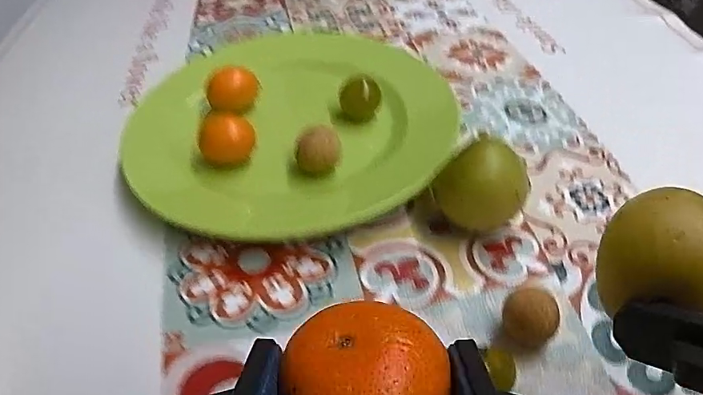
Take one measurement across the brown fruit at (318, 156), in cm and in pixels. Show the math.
Physical span: about 3.0 cm
Endpoints: (318, 125), (318, 178)
Span in pixels = 178 - 125 = 53 px
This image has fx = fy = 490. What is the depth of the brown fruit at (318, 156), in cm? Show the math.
Depth = focal length * physical span / span in pixels = 490 * 3.0 / 53 = 27.7 cm
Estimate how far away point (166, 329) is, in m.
0.22
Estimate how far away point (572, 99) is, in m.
0.35
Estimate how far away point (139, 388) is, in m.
0.20
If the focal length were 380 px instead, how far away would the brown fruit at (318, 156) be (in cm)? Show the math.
Depth = focal length * physical span / span in pixels = 380 * 3.0 / 53 = 21.5 cm
